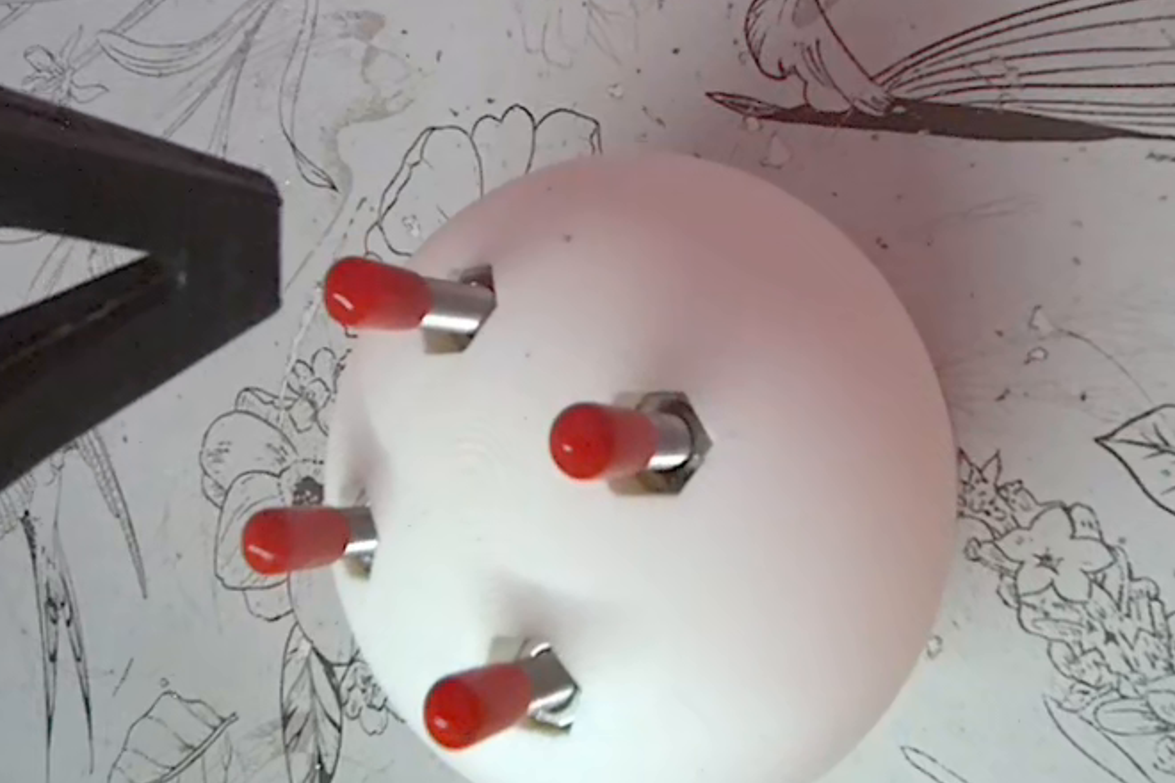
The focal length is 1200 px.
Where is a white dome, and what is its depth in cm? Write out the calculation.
Position in the image: (729, 540)
Edges: (393, 705), (857, 246)
Size in pixels = √((857 − 393)² + (705 − 246)²) = 653 px
Actual size ≈ 10.3 cm
Depth = focal length × actual size ÷ size in pixels = 1200 × 10.3 ÷ 653 = 18.9 cm
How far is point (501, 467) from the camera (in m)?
0.183
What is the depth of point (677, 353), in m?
0.183
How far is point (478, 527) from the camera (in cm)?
18.3
